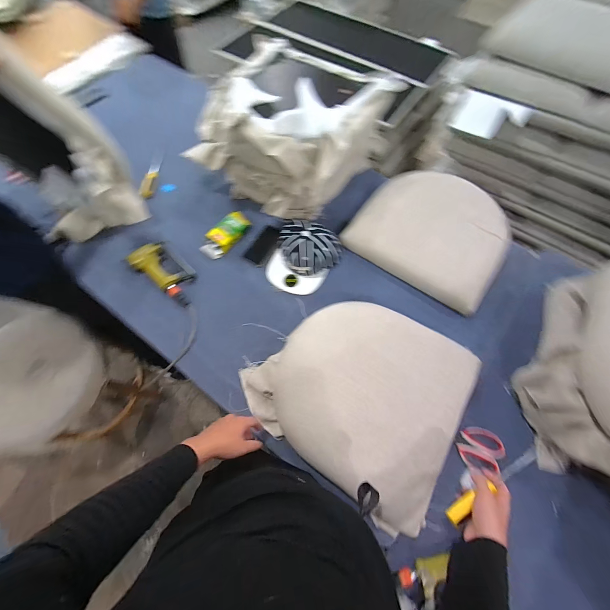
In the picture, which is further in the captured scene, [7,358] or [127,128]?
[127,128]

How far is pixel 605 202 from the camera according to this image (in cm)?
103.1

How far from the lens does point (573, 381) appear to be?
59.1cm

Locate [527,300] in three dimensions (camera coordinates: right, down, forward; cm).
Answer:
(67.7, -1.2, 83.4)

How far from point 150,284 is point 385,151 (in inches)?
57.23

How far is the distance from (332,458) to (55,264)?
1071 millimetres

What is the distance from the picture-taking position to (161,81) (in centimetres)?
134.8

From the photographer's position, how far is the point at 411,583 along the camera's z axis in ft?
1.84

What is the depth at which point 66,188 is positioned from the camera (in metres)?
0.89

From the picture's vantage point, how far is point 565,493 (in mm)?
613

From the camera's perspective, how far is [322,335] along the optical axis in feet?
2.29

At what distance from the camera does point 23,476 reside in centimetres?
129.2

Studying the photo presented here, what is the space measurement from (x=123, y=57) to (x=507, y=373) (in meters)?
2.12

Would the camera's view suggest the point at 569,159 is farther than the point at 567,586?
Yes

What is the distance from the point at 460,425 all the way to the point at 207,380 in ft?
2.17

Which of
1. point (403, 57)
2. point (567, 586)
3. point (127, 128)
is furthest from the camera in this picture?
point (403, 57)

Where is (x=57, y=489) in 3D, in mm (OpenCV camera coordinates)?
(-1159, 864, 1285)

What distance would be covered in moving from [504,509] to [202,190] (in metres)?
1.17

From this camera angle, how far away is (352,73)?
893 mm

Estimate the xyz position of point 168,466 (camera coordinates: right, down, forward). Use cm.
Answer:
(-21.5, 25.5, 43.3)

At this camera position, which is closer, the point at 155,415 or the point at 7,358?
the point at 7,358

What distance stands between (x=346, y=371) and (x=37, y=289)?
1.04 meters

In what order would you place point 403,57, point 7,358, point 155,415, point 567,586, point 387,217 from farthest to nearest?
point 403,57
point 155,415
point 7,358
point 387,217
point 567,586
